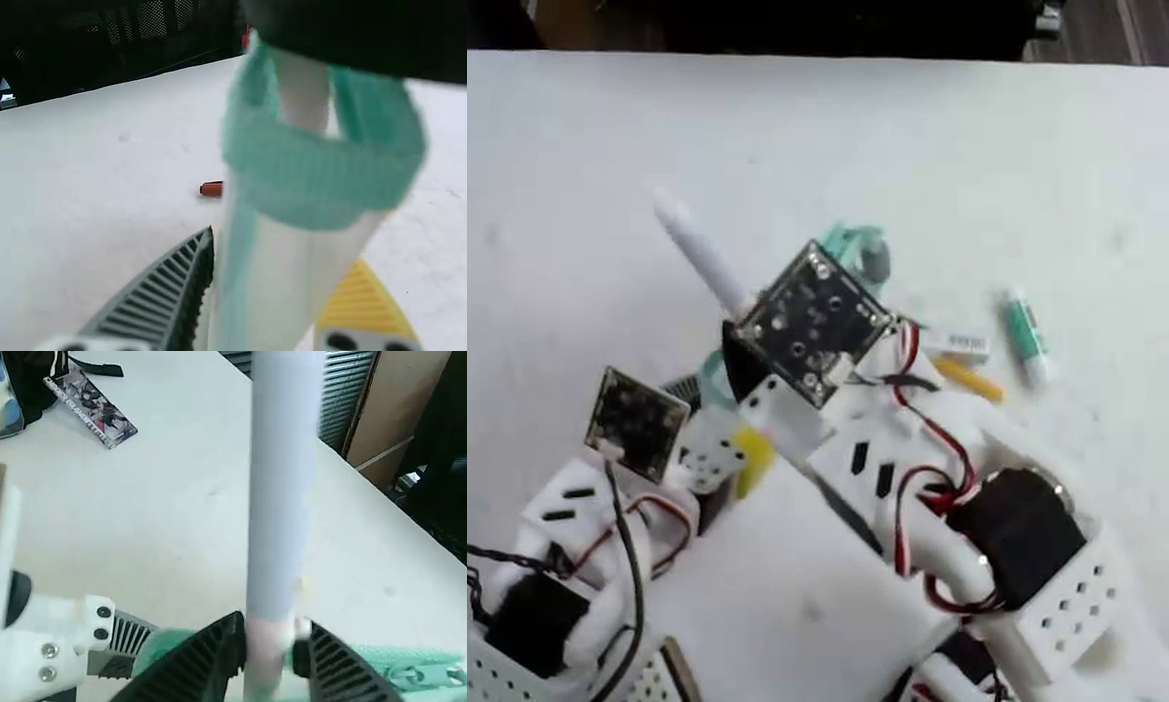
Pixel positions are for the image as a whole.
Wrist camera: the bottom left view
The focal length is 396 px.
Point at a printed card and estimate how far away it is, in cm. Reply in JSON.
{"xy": [91, 400], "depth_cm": 49.1}
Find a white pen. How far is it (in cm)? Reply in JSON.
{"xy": [273, 501], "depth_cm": 10.1}
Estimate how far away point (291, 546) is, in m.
0.11
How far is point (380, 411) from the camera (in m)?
1.28
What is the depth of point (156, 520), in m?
0.41
